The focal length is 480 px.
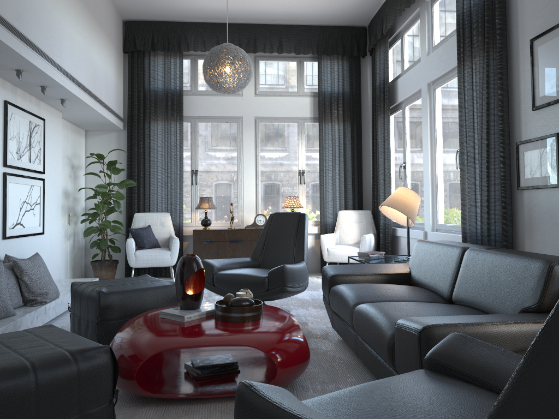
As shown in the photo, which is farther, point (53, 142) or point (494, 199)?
point (53, 142)

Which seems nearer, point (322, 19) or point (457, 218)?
point (457, 218)

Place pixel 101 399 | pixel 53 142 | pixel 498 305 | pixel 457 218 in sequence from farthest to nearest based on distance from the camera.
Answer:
pixel 53 142 > pixel 457 218 > pixel 498 305 > pixel 101 399

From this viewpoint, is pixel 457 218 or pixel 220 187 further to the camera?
pixel 220 187

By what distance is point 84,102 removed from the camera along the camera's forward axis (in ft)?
15.1

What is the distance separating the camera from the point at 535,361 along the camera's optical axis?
27.8 inches

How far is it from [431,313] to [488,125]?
1.82 meters

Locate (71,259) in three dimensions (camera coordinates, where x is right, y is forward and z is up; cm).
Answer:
(-244, 568, -81)

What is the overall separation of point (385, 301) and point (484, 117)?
1727mm

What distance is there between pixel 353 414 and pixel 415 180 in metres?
4.44

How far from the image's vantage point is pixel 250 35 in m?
6.34

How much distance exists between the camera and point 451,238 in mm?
4250

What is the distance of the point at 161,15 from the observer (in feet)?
20.0

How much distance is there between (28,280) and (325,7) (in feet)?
14.6

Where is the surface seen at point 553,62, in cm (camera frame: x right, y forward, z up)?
(165, 292, 77)

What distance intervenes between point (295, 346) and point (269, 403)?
1.19 meters

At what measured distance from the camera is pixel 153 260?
17.9 ft

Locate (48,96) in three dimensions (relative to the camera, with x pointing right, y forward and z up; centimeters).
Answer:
(-209, 438, 85)

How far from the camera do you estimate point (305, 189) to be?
6.51m

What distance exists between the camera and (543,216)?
9.99 feet

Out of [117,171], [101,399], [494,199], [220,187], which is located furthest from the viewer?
[220,187]

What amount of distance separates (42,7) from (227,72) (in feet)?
6.56

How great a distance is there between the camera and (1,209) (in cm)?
373
